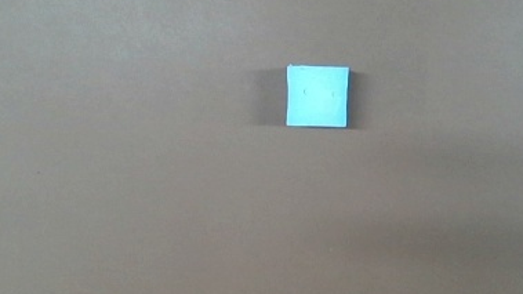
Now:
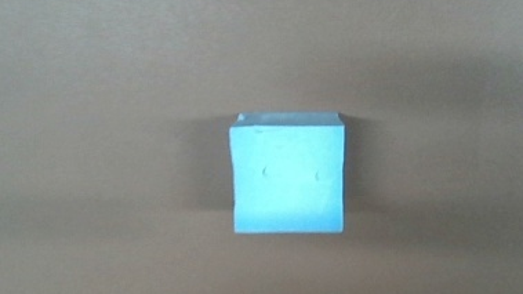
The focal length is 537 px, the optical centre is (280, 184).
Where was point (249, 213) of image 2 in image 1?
[294, 114]
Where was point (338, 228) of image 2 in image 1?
[343, 124]
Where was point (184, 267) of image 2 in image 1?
[248, 160]
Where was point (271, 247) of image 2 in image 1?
[301, 149]
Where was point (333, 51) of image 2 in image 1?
[343, 33]
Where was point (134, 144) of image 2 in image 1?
[225, 82]
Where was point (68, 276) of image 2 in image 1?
[176, 164]
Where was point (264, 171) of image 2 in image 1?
[304, 91]
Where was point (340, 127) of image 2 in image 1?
[346, 68]
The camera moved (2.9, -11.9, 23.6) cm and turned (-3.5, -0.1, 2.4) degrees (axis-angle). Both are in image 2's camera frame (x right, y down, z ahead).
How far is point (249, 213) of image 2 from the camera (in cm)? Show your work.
Same point in image 1: (294, 114)
Lens distortion: small
With the camera's turn undone = (294, 114) rotated by (3.5, 0.1, -2.4) degrees = (291, 80)
Shift in y = 80 - 213 = -133 px
Pixels from centre = 80 - 184 = -104 px
Depth = (focal length · move down - pixels from centre · move ahead) / shift = (537 · (-11.9) - (-104) · 23.6) / (-133) = (-6390.3 - (-2454.4)) / (-133) = -3935.9 / (-133) = 29.6 cm
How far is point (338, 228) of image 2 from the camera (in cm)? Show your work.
Same point in image 1: (343, 124)
Lens distortion: small
With the camera's turn undone = (343, 124) rotated by (3.5, 0.1, -2.4) degrees = (341, 88)
Shift in y = 88 - 228 = -140 px
Pixels from centre = 88 - 184 = -96 px
Depth = (focal length · move down - pixels from centre · move ahead) / shift = (537 · (-11.9) - (-96) · 23.6) / (-140) = (-6390.3 - (-2265.6)) / (-140) = -4124.7 / (-140) = 29.5 cm
